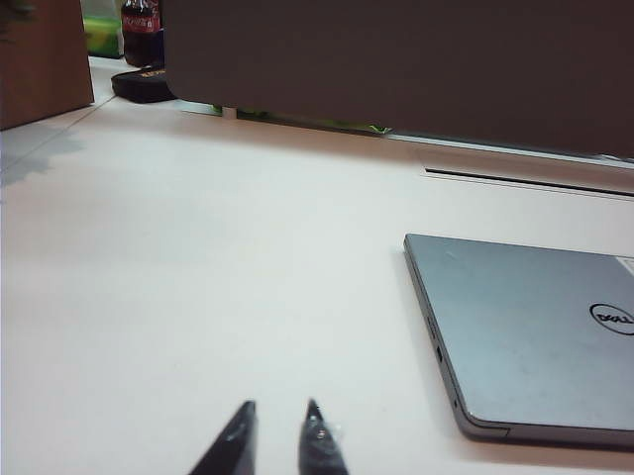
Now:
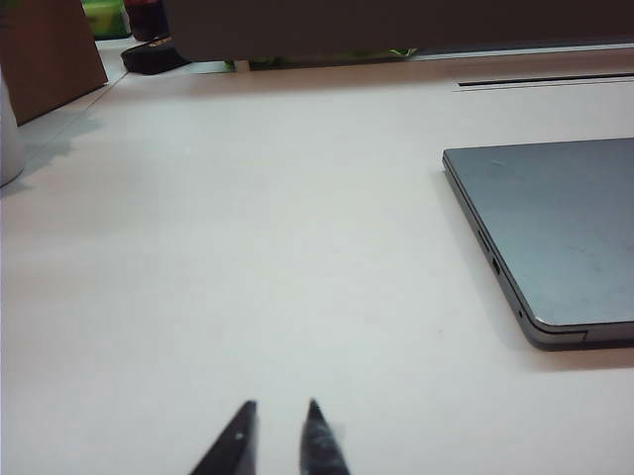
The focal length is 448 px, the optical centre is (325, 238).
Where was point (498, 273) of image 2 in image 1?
[441, 361]
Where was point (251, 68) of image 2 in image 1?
[237, 116]
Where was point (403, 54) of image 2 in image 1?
[380, 131]
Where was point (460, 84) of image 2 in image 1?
[427, 170]
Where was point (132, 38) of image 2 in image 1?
[123, 60]
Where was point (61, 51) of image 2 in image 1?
[55, 68]
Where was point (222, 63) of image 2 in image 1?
[210, 106]
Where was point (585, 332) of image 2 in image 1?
[508, 430]
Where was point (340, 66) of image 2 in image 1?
[321, 131]
